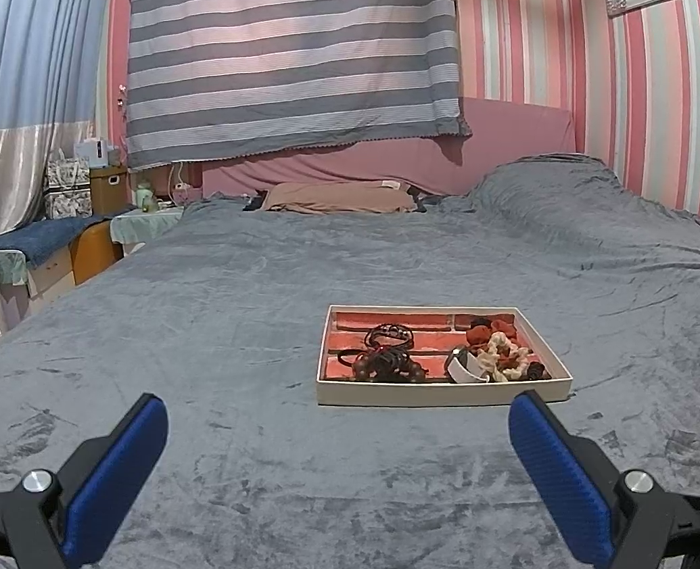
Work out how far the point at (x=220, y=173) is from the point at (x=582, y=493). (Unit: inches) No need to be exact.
84 in
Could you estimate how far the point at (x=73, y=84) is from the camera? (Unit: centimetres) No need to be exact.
179 cm
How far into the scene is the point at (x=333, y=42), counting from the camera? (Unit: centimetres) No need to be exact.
178 cm
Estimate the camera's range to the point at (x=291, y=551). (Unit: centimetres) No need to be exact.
29 cm
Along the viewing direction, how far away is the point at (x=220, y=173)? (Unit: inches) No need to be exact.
79 in
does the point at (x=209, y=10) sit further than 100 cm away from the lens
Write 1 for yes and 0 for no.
1
